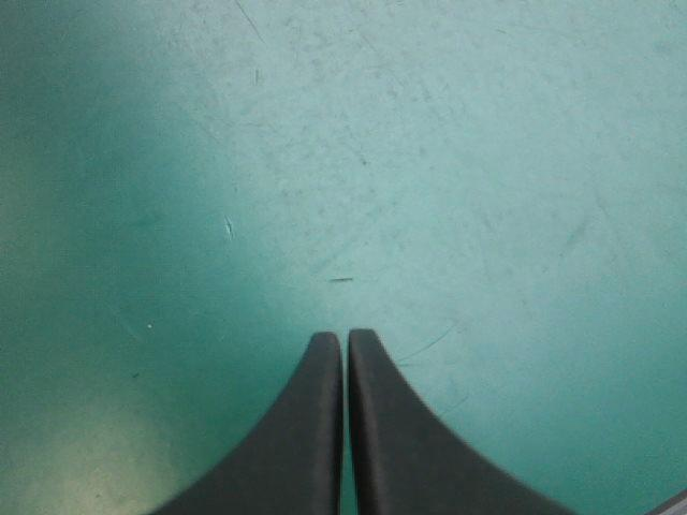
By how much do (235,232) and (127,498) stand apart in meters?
0.102

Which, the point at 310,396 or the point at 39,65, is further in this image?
the point at 39,65

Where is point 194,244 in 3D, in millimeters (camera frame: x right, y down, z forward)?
(-56, 5, 207)

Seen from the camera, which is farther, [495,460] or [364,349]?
[495,460]

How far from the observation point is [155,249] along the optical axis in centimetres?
20.6

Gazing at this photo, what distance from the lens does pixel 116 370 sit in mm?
196

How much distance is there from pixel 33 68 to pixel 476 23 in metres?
0.188

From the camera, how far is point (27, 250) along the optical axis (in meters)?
0.204

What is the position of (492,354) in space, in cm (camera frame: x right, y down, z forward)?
(5.8, 4.7, 20.2)

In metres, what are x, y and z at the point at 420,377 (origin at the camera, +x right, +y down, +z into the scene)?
(0.030, 0.055, 0.200)

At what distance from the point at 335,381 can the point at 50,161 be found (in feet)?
0.569

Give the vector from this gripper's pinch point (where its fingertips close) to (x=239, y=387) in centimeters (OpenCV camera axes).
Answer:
(-3.9, 2.7, 7.9)

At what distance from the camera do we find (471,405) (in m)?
0.199

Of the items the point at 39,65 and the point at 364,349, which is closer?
the point at 364,349

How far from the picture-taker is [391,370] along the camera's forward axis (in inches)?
3.79

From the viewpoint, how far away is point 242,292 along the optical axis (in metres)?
0.207

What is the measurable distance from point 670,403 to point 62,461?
222 mm

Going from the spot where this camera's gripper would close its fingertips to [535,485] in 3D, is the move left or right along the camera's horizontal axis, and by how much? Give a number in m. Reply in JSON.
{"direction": "right", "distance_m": 0.069}

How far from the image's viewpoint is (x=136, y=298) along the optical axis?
20.2 cm

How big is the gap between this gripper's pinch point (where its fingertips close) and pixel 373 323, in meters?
0.084

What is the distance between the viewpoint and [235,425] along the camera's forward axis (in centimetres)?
19.3

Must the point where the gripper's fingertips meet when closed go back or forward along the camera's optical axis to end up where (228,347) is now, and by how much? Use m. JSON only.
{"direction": "forward", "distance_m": 0.079}

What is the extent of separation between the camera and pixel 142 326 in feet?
0.655

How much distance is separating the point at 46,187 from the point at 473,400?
18.4cm

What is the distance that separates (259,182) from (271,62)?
54 mm
